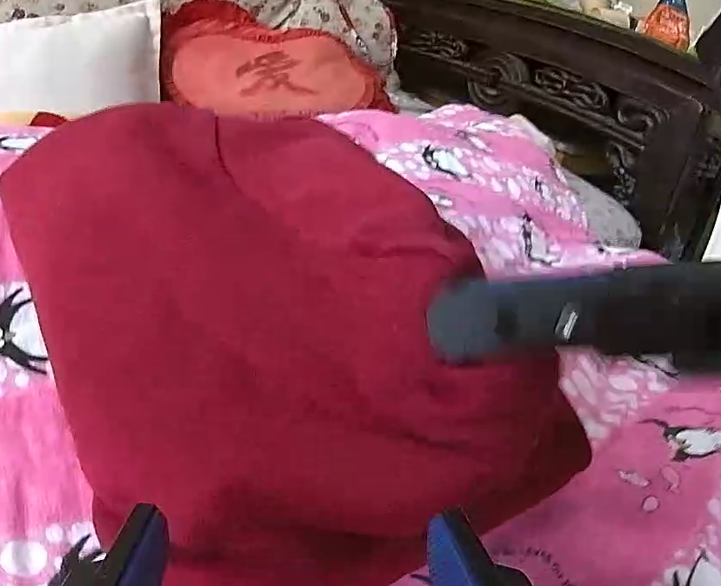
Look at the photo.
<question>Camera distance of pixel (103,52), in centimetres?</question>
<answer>68.5</answer>
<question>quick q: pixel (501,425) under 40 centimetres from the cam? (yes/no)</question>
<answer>Yes.</answer>
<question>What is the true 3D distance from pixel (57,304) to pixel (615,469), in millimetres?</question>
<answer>261</answer>
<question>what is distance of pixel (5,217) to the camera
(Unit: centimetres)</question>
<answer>22.4</answer>
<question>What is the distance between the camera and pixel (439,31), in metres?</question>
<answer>1.212</answer>
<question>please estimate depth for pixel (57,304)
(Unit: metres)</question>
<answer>0.177</answer>
